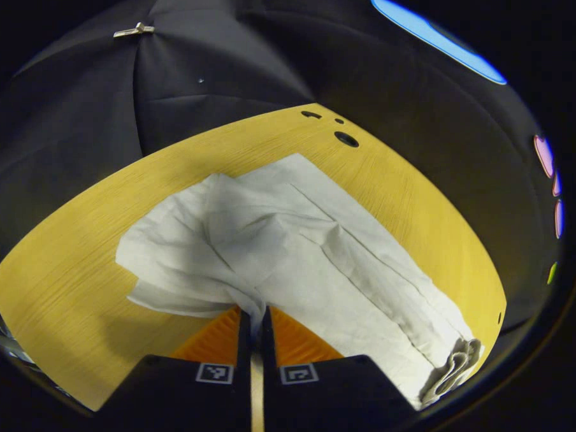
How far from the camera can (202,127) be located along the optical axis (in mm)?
450

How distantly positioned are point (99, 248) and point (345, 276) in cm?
22.6

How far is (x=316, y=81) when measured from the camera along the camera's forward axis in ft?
1.296

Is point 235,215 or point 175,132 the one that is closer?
point 235,215

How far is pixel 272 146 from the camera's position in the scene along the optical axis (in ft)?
0.887

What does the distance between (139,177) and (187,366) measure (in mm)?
209

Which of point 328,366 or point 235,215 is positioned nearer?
point 328,366

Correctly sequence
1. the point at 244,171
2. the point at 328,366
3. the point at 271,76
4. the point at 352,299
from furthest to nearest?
the point at 271,76 → the point at 244,171 → the point at 352,299 → the point at 328,366

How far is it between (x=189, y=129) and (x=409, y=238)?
53.8 centimetres

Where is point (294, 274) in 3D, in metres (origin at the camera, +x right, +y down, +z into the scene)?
(0.006, 0.054, 0.159)

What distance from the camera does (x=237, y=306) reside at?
12.6cm

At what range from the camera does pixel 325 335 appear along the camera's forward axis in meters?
0.132

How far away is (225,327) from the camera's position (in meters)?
0.098

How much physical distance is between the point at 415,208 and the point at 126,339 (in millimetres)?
419

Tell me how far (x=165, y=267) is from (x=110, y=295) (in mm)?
59

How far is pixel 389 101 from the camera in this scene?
336mm

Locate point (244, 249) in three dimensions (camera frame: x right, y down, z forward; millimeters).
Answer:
(-34, 30, 155)

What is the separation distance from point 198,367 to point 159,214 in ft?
0.482

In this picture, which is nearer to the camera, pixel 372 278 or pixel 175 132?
pixel 372 278

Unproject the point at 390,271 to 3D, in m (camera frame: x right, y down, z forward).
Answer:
(0.106, 0.061, 0.181)

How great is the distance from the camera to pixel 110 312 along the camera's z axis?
0.094 m

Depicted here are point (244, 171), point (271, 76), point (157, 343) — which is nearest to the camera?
point (157, 343)

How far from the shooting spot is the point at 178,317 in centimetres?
11.4
